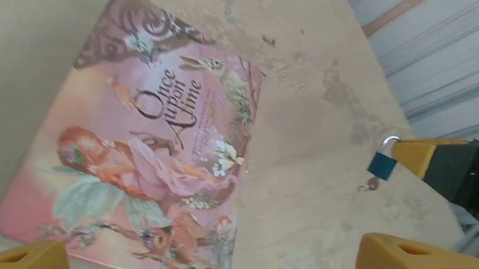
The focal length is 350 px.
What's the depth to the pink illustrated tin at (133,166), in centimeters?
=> 27.5cm
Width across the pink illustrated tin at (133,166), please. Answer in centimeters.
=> 17.6cm
